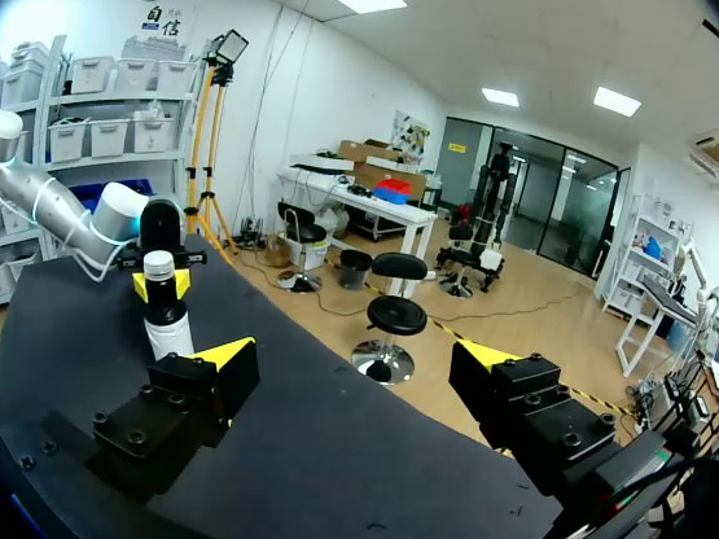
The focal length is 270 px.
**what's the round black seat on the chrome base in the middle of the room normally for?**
Sitting on

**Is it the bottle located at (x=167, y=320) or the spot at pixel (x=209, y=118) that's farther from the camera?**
the spot at pixel (x=209, y=118)

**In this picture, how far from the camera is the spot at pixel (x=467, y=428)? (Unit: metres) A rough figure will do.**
1.1 meters

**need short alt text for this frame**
Wide-angle gripper view of a robotics lab with a dark tabletop, a robot arm and black stools.

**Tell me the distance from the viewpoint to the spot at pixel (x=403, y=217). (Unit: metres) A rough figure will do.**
1.8 meters

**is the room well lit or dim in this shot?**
It's well lit, with bright ceiling panels on.

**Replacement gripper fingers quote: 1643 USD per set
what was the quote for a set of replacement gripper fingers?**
The quote was 1643 USD per set.

